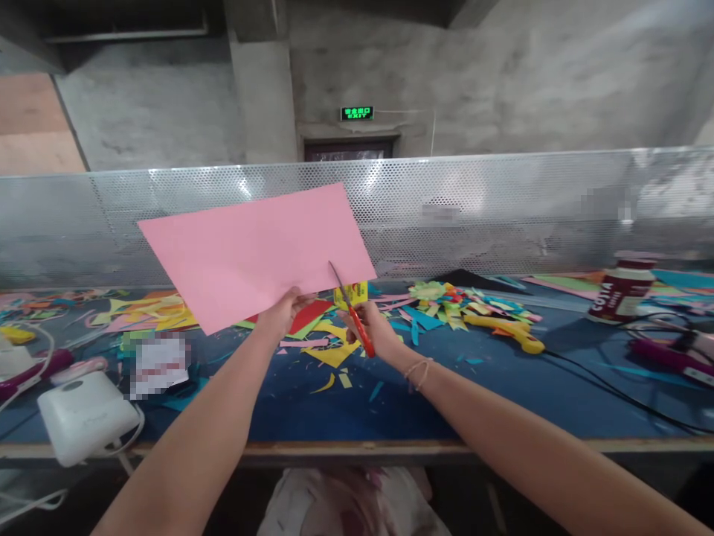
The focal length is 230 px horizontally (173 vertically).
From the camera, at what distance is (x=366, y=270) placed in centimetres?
40.0

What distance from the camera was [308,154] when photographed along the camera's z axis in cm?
237.8

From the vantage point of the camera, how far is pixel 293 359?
0.385m

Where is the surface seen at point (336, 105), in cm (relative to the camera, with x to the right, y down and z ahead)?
(-19.9, -201.2, 217.5)

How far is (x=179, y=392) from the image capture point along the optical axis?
0.285m

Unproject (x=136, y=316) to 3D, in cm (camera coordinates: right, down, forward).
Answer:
(-55.1, 16.3, 47.8)

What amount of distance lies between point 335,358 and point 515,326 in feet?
1.196

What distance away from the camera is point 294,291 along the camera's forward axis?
14.64 inches

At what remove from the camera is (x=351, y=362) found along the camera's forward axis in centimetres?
39.1

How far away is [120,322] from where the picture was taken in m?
0.450

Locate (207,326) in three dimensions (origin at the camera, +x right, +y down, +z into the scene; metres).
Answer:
(-0.192, 0.101, 0.266)

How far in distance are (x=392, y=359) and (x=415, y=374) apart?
0.032 metres

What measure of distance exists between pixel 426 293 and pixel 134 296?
3.018ft

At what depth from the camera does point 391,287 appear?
2.564 feet

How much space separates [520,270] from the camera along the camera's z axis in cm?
97.6
